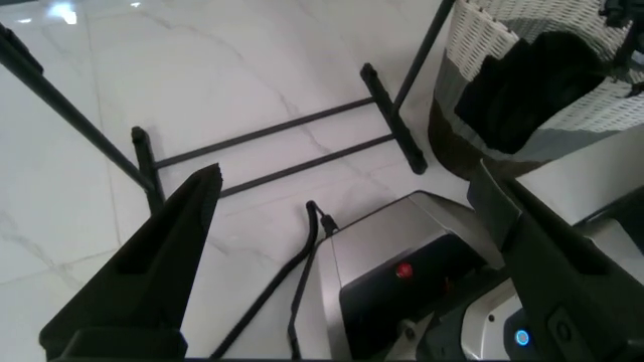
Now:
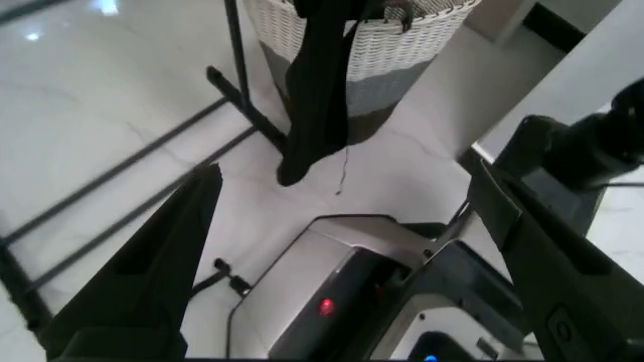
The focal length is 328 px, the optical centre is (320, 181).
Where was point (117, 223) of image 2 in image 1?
[248, 182]
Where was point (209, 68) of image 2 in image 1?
[366, 65]
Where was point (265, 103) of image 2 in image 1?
[409, 115]
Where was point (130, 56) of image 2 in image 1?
[296, 33]
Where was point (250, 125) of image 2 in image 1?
[389, 132]
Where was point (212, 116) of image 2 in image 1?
[355, 111]
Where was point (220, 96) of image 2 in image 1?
[369, 95]
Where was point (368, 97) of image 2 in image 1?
[536, 146]
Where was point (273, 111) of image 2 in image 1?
[414, 125]
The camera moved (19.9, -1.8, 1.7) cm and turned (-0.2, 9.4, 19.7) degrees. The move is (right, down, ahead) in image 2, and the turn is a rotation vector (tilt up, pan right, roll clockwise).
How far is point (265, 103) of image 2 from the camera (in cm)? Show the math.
Match in image 1: (409, 115)
Lens distortion: small
With the camera's turn undone = (409, 115) rotated by (0.2, -9.4, -19.7) degrees = (328, 99)
Shift in x = 328 - 265 = 63 px
Pixels from centre = 328 - 320 = 8 px
Depth = (focal length * move right - pixels from centre * move ahead) / shift = (328 * 19.9 - 8 * 1.7) / 63 = (6527.2 - 13.6) / 63 = 6513.6 / 63 = 103.4 cm
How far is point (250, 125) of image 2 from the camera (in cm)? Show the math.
Match in image 1: (389, 132)
Lens distortion: small
With the camera's turn undone = (389, 132) rotated by (0.2, -9.4, -19.7) degrees = (315, 121)
Shift in x = 315 - 250 = 65 px
Pixels from centre = 315 - 320 = -5 px
Depth = (focal length * move right - pixels from centre * move ahead) / shift = (328 * 19.9 - (-5) * 1.7) / 65 = (6527.2 - (-8.5)) / 65 = 6535.7 / 65 = 100.5 cm
